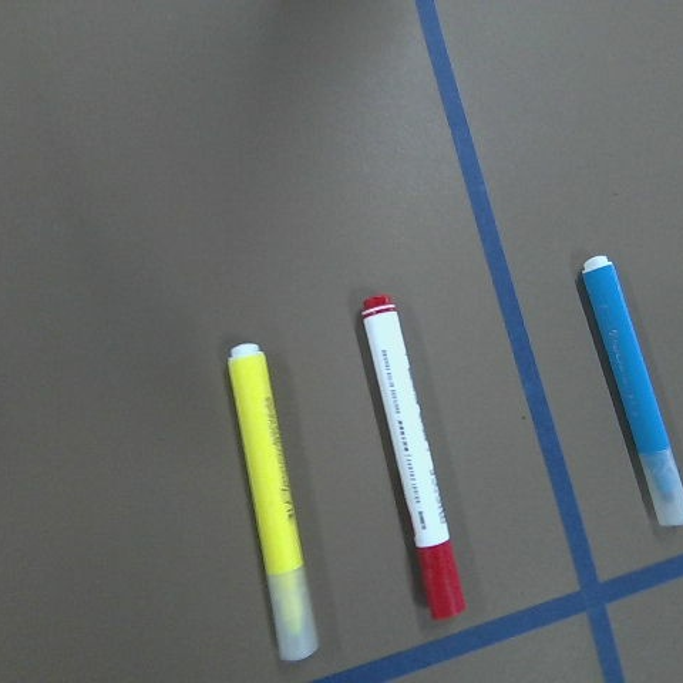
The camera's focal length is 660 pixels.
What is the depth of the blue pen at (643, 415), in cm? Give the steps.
Physical size: about 13.3 cm
Endpoints: (594, 256), (677, 524)
Size in the image = sqrt((677 - 594)^2 + (524 - 256)^2) = 281 px
Distance from the camera = focal length * physical size / size in the image = 660 * 13.3 / 281 = 31.2 cm
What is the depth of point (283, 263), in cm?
30.6
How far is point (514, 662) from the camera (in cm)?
30.0
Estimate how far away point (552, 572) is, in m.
0.309
